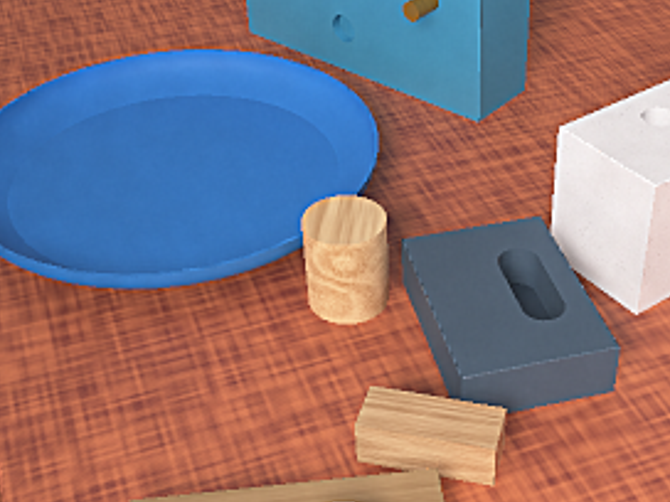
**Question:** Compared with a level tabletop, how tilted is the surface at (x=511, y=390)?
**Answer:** 90 degrees

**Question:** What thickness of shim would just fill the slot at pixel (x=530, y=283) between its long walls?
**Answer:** 2 centimetres

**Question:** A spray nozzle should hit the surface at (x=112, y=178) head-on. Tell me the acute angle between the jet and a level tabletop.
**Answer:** 90 degrees

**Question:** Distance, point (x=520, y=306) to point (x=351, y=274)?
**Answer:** 8 centimetres

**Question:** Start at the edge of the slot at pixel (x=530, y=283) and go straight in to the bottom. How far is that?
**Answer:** 2 centimetres

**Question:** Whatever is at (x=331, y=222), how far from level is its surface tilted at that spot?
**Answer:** 0 degrees

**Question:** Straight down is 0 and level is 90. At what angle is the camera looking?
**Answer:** 53 degrees

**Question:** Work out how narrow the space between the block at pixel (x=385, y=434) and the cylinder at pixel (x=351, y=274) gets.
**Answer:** 6 centimetres

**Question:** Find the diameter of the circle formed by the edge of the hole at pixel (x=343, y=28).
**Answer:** 2 centimetres

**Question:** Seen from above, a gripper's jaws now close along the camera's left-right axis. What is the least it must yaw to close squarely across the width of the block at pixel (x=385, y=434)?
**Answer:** 70 degrees

